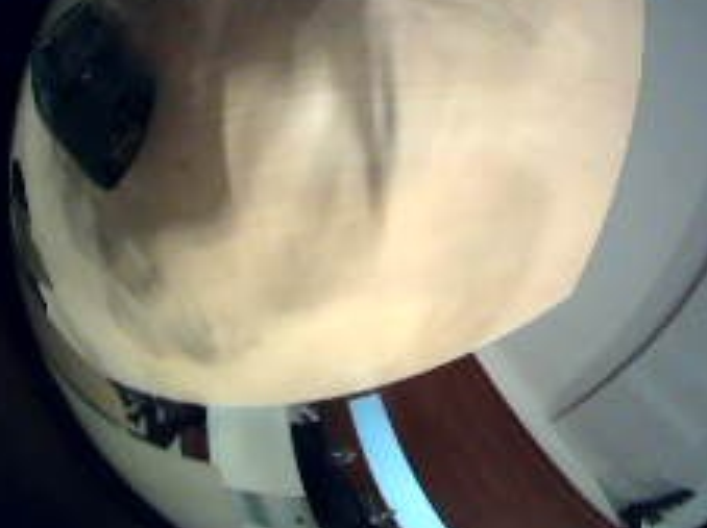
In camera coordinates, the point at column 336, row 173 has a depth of 7.7 cm.
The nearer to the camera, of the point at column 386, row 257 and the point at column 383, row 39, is the point at column 383, row 39.
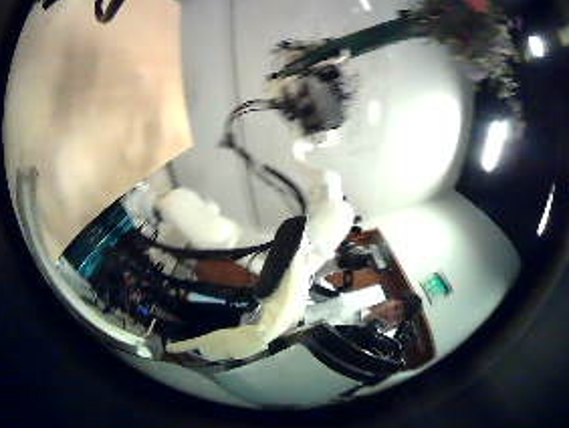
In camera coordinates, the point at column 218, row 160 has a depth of 119.7 cm.
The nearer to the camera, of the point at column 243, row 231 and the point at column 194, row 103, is the point at column 243, row 231.
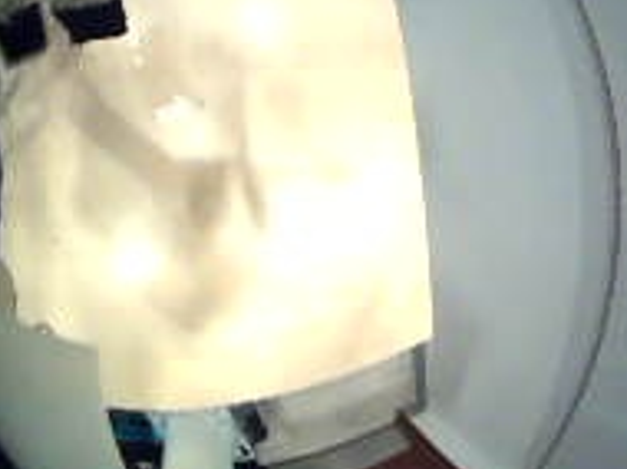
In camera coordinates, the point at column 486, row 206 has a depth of 64.3 cm.
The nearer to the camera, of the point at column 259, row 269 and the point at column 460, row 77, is the point at column 259, row 269.
